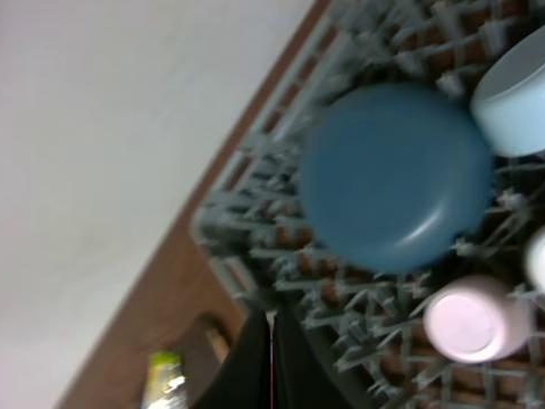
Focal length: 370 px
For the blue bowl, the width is 7 inches.
